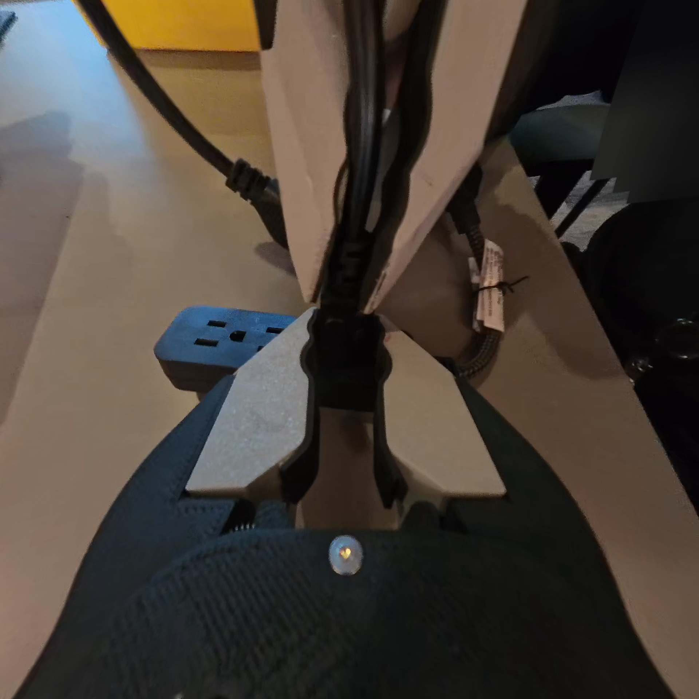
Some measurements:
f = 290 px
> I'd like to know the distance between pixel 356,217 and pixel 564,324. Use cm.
15.9
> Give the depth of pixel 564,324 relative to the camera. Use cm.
17.9
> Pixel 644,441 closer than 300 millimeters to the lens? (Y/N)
Y.
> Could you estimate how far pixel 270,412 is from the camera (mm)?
82
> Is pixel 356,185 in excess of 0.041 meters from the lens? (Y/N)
Y.
